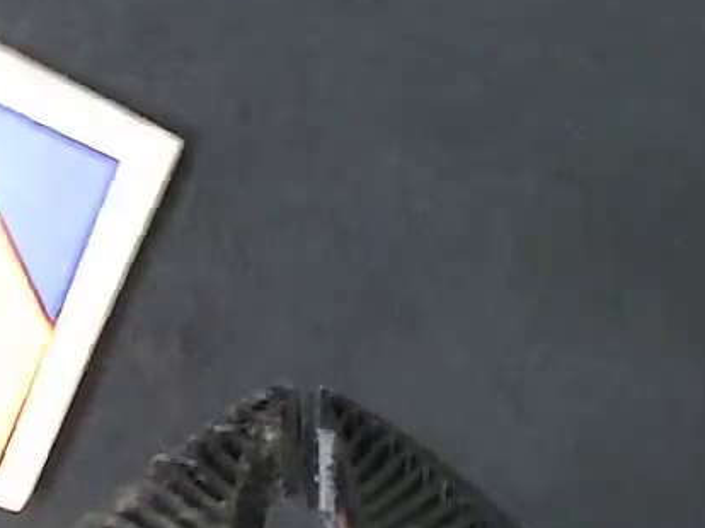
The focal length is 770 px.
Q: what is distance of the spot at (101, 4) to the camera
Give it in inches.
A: about 7.8 in
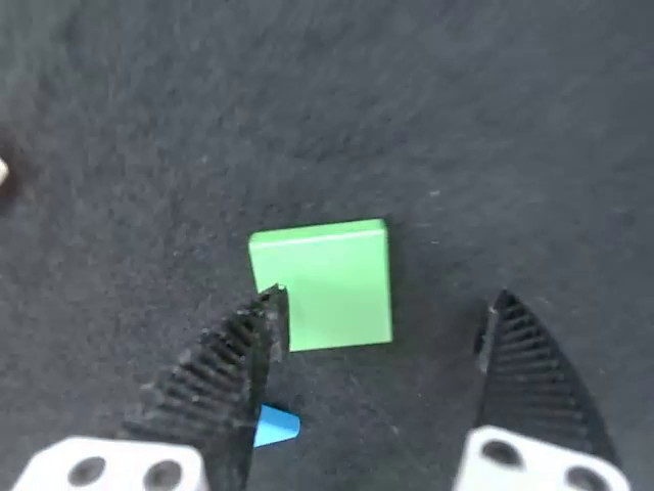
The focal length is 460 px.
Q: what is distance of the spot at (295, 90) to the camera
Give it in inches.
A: about 4.5 in
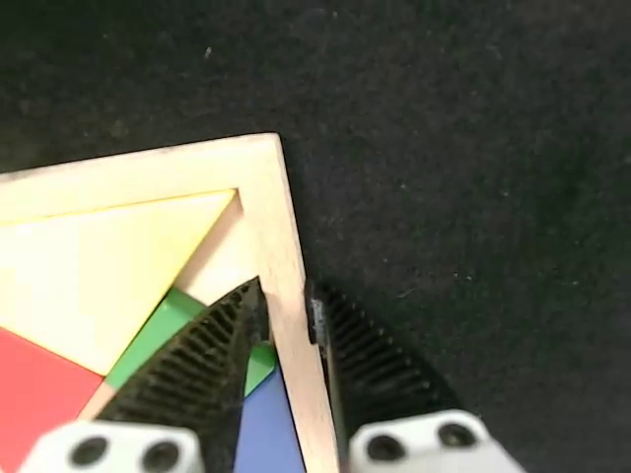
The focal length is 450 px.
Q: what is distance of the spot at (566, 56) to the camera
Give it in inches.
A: about 4.1 in
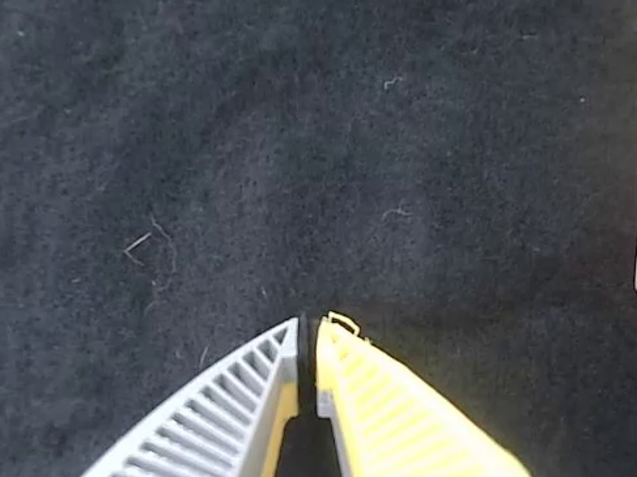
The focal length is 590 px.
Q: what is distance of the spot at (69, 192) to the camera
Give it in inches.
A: about 5.2 in
